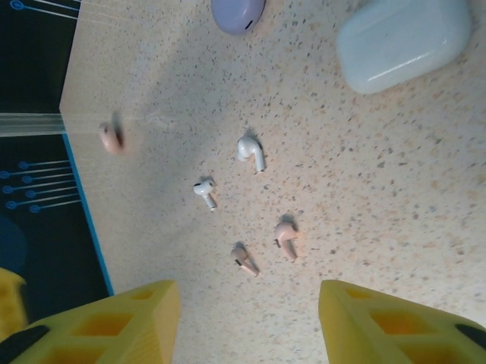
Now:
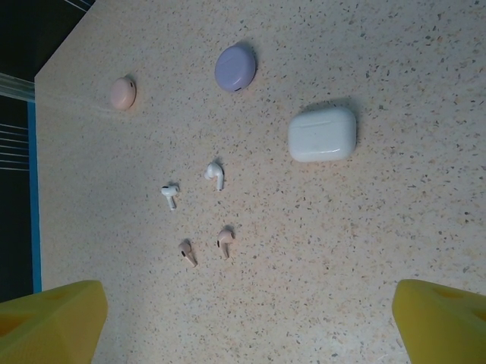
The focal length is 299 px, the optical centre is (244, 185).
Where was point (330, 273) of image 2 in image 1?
[469, 260]
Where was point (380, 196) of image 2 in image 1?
out of view
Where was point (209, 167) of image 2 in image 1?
[240, 145]
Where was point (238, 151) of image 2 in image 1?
[272, 111]
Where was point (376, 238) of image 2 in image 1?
out of view
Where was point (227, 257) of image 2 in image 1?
[294, 258]
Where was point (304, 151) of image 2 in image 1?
[373, 72]
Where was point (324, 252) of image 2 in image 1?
[449, 228]
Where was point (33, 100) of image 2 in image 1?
[64, 131]
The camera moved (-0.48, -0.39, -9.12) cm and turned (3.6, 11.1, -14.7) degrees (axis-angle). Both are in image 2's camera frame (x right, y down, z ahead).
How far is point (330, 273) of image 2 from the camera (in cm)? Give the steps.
In image 1: (469, 260)
Lens distortion: small
With the camera's turn undone = (469, 260) rotated by (-3.6, -11.1, 14.7) degrees = (368, 314)
Parallax in y = 314 − 273 = 41 px
Pixels from centre = 314 − 185 = 129 px
Depth = (focal length × move down − pixels from centre × move ahead) ÷ parallax = (299 × (-0.39) − 129 × (-9.12)) ÷ 41 = (-116.61 − (-1176.48)) ÷ 41 = 1059.87 ÷ 41 = 25.9 cm
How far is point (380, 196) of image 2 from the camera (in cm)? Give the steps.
In image 1: out of view, so can't triangulate
Depth by eye ≈ 23.7 cm
